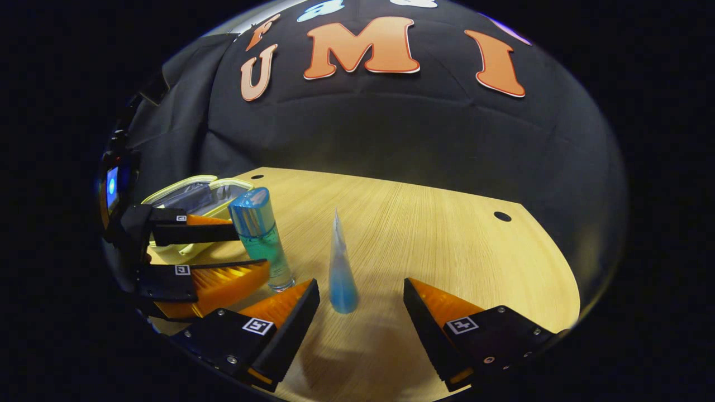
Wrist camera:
the point at (x=392, y=340) depth from viewpoint (millimetres): 139
depth of the point at (x=504, y=212) (millimetres): 399
farther item, the point at (x=472, y=281) vs the point at (x=324, y=231): point at (x=324, y=231)
front-most of the point at (x=413, y=115), the point at (x=434, y=259): point at (x=434, y=259)
depth at the point at (x=399, y=106) (millimetres): 411
d(the point at (x=504, y=212), the point at (x=399, y=106)) (millimetres): 448
